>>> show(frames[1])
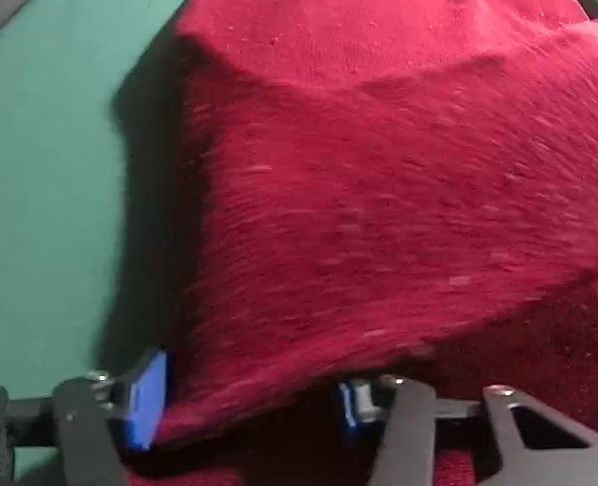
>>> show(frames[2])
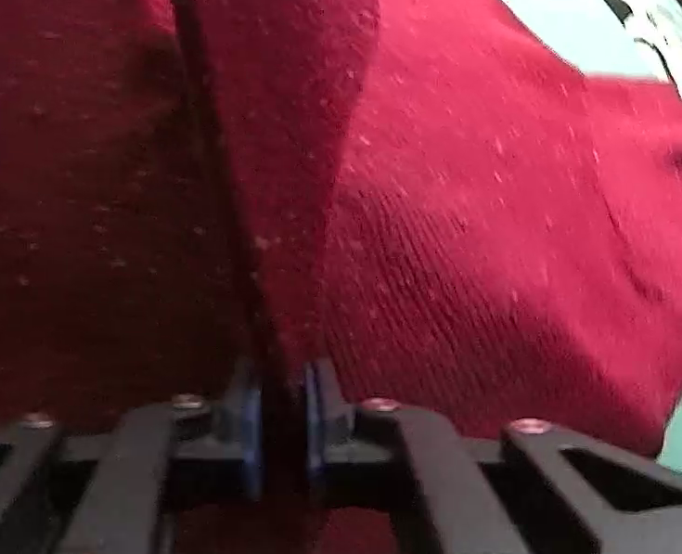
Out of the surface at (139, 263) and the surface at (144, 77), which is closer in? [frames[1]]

That's the surface at (139, 263).

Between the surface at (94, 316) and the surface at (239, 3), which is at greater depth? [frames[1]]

The farther one is the surface at (239, 3).

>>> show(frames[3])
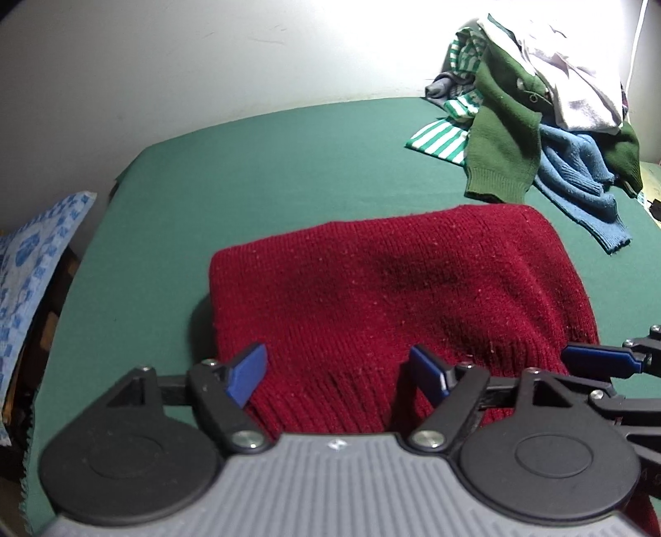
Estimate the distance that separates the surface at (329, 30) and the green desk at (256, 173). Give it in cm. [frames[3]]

It's about 28.1 centimeters.

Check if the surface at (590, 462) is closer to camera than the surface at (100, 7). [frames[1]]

Yes.

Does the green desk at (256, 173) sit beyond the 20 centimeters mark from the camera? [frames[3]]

Yes.

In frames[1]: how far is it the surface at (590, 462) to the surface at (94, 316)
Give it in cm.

Roughly 16.8 centimeters in a straight line.

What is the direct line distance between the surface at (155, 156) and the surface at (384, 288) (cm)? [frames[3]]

It's about 45.4 centimeters.

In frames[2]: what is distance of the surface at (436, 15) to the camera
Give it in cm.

Close to 34.9 centimeters.

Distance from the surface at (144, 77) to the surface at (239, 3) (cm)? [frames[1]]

That's roughly 11.7 centimeters.

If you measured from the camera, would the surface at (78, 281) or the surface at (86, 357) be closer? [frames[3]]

It's the surface at (86, 357).

